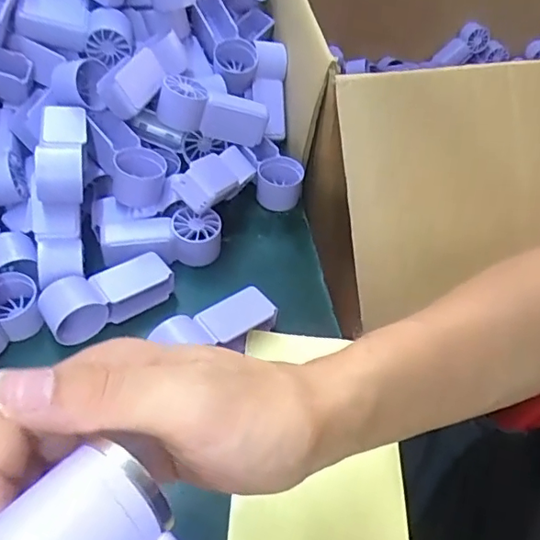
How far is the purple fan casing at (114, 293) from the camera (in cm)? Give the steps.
Edges: (46, 323), (165, 263)
Actual span ≈ 9.6 cm
Span in the image = √((165 - 46)² + (323 - 263)²) = 133 px
Focal length ≈ 540 px
Distance from the camera = focal length · actual span / span in the image = 540 · 9.6 / 133 = 39.0 cm
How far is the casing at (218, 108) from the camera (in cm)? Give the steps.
Edges: (158, 98), (266, 124)
Actual span ≈ 9.2 cm
Span in the image = √((266 - 158)² + (124 - 98)²) = 111 px
Distance from the camera = focal length · actual span / span in the image = 540 · 9.2 / 111 = 44.8 cm
